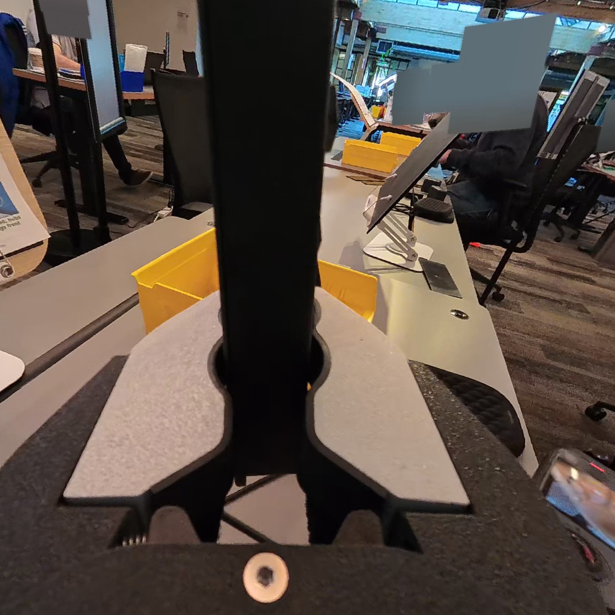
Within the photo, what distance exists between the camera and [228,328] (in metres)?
0.08

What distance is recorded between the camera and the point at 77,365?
42.1 cm

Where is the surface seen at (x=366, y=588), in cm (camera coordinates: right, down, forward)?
(0.7, 3.7, 4.9)

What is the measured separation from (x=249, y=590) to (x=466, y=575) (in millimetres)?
31

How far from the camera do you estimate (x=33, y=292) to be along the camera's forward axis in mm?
518

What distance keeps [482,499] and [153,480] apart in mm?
57

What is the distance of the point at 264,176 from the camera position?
0.07 m

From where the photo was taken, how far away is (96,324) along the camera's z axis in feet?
1.61

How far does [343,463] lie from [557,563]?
33mm

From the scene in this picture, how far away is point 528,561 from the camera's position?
0.06 meters

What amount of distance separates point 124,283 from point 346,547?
0.63m

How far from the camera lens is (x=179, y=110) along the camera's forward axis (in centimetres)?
131.9

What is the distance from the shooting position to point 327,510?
75mm

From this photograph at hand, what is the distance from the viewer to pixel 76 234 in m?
1.91

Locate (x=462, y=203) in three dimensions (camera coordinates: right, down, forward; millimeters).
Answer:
(818, -561, 2115)

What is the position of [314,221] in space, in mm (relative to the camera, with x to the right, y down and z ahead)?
(1, -17, 73)
